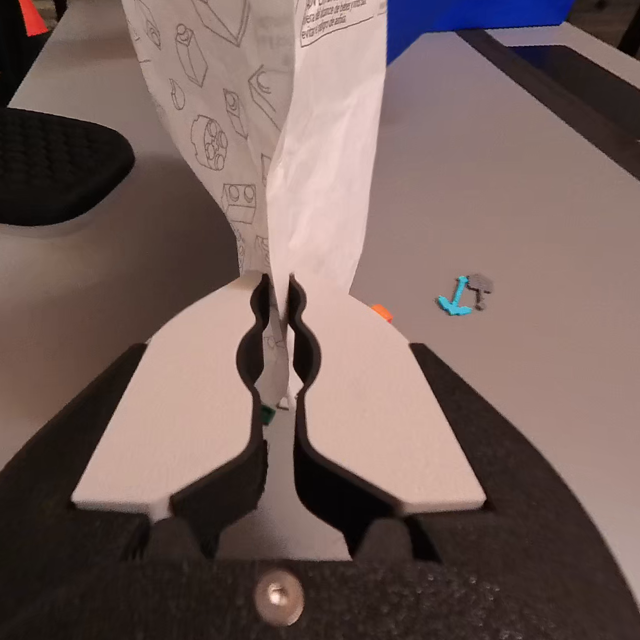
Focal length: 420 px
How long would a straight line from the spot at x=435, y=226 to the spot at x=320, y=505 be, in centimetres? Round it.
28
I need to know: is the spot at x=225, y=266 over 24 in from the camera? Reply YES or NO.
NO
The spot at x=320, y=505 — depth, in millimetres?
75
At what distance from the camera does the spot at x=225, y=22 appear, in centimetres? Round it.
9
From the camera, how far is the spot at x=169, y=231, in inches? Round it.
11
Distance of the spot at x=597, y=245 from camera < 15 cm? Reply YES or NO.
NO
